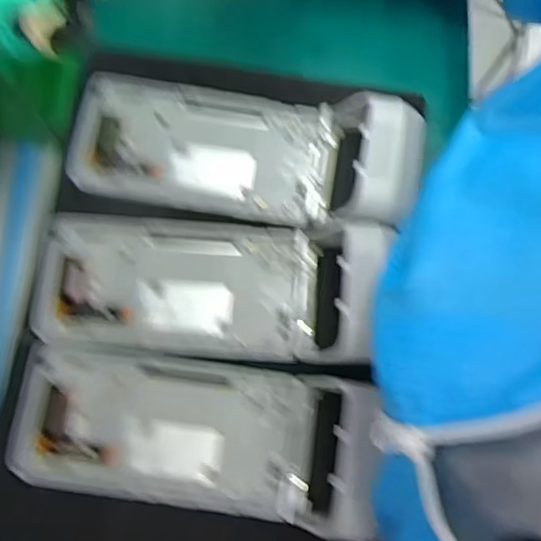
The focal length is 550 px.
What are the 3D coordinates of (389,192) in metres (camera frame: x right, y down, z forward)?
(0.071, -0.047, 0.330)

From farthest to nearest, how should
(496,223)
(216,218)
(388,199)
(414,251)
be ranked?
(216,218) → (388,199) → (414,251) → (496,223)

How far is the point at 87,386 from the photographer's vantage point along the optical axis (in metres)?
0.34

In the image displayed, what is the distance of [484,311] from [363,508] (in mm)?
140

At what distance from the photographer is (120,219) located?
0.36 m

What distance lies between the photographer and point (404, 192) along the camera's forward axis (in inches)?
13.10

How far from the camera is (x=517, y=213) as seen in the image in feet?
0.73

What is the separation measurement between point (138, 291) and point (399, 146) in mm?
187

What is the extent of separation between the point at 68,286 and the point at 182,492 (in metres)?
0.15

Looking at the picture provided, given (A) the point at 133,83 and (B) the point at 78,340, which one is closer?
(B) the point at 78,340

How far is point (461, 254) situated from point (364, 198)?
0.353 ft

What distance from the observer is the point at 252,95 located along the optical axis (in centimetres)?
38.4

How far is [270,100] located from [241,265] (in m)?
0.12

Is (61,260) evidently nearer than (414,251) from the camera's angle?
No

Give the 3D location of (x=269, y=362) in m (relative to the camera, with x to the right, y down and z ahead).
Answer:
(-0.001, 0.058, 0.347)

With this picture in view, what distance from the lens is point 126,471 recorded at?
332 mm

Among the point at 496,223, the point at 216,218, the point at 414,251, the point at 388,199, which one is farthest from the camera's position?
the point at 216,218

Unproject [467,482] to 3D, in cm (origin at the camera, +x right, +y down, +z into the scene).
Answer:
(7.7, 8.3, 21.6)

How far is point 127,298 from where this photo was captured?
35.5 cm

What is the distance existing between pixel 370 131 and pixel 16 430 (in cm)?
28.2

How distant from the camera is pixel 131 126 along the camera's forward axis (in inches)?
15.04

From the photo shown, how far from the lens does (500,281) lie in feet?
0.70

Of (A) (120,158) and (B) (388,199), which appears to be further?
(A) (120,158)
